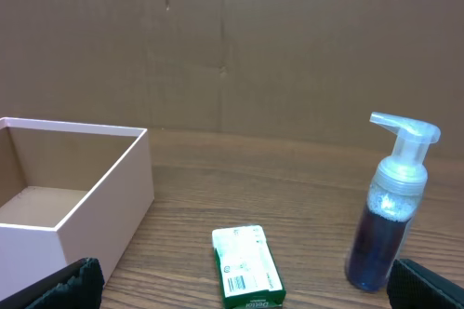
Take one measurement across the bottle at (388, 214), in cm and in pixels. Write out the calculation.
True size ~ 16.8 cm
Edge pixels: (374, 290), (406, 118)
Size in pixels = sqrt((406 - 374)**2 + (290 - 118)**2) = 175 px
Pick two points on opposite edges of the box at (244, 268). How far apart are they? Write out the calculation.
True size ~ 5.4 cm
Edge pixels: (218, 273), (274, 263)
Size in pixels = sqrt((274 - 218)**2 + (273 - 263)**2) = 57 px
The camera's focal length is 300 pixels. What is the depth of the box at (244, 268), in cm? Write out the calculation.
Depth = focal length * true size / size in pixels = 300 * 5.4 / 57 = 28.4 cm
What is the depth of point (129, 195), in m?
0.33
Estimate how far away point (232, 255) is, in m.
0.30
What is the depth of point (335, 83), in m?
0.55
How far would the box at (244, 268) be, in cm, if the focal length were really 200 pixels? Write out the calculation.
Depth = focal length * true size / size in pixels = 200 * 5.4 / 57 = 18.9 cm
